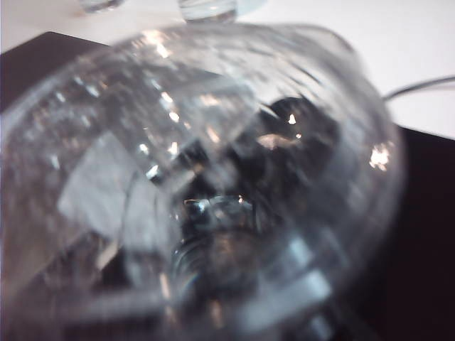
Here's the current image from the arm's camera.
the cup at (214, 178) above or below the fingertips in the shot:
above
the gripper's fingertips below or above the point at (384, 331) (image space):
above
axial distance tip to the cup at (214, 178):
4.1 inches
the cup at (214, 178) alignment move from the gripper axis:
left 0.1 inches, down 1.0 inches
